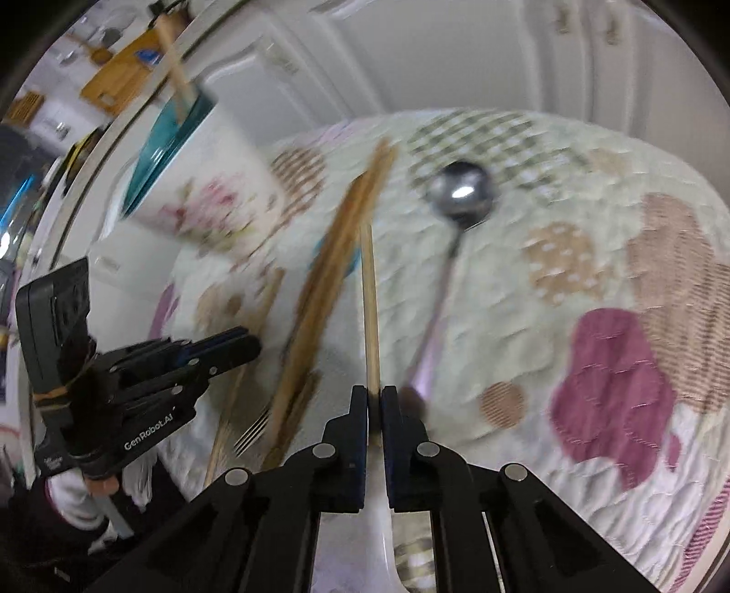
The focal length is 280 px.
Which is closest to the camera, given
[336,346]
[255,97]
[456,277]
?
[456,277]

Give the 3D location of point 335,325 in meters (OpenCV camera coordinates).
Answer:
(-0.020, 0.001, 0.169)

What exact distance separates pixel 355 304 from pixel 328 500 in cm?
11.9

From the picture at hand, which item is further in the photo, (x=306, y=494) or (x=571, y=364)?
(x=571, y=364)

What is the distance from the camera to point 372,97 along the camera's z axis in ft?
1.291

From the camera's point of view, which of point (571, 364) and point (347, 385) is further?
point (347, 385)

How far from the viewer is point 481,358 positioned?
127 millimetres

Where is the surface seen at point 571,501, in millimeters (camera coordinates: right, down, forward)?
(96, 83, 85)

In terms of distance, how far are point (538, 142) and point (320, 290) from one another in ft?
0.609

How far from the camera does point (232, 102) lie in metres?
0.442

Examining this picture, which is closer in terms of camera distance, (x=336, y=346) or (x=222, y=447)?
(x=336, y=346)

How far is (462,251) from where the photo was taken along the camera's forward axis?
0.146 m

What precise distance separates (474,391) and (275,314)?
142mm

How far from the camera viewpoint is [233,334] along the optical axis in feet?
0.603

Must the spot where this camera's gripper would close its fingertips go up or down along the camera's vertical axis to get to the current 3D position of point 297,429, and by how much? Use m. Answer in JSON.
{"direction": "down", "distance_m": 0.028}

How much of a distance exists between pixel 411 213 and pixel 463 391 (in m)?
0.112

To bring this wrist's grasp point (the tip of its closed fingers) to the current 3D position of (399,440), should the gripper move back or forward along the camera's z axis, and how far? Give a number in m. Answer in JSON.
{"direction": "back", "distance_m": 0.046}

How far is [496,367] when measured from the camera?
123mm

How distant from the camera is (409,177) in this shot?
0.579ft

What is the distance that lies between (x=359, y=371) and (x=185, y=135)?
187mm

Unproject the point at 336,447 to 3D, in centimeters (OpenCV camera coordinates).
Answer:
(-1.0, 3.9, 8.2)

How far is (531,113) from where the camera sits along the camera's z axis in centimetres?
14.4

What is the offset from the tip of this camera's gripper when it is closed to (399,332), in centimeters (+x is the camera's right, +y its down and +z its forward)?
(1.6, -3.2, 2.1)

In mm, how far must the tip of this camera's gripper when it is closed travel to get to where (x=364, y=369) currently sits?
26

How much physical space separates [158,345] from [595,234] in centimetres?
30.1

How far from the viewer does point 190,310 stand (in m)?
0.258

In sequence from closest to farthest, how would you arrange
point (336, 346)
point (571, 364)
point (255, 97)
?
point (571, 364) < point (336, 346) < point (255, 97)
